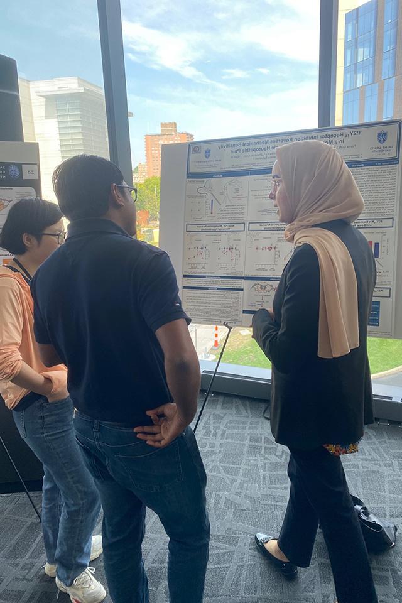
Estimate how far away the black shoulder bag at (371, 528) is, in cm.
165.8
